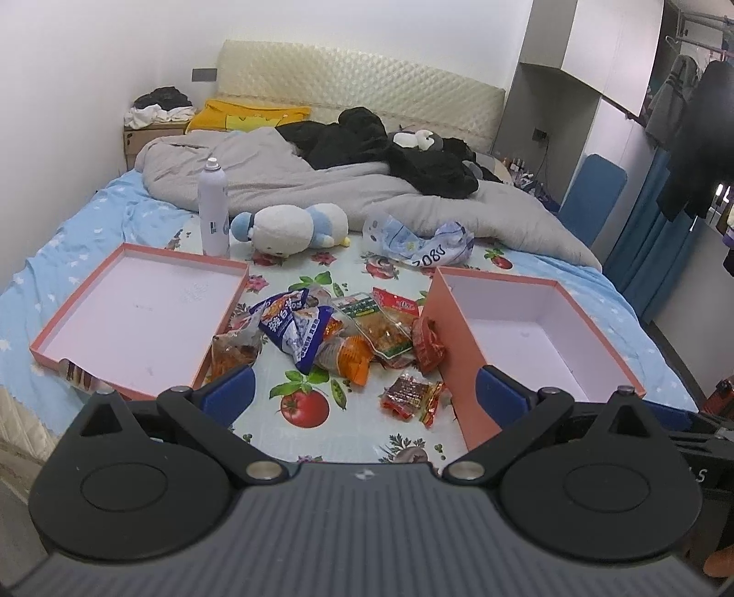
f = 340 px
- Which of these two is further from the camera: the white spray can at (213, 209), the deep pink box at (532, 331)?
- the deep pink box
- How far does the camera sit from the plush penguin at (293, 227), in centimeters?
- 69.8 cm
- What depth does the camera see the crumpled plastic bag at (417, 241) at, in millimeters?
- 874 mm
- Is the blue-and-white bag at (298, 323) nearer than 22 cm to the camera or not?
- no
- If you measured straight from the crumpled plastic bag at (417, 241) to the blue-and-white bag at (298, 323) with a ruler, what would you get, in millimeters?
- 448 mm
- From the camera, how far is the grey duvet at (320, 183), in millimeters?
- 927 mm
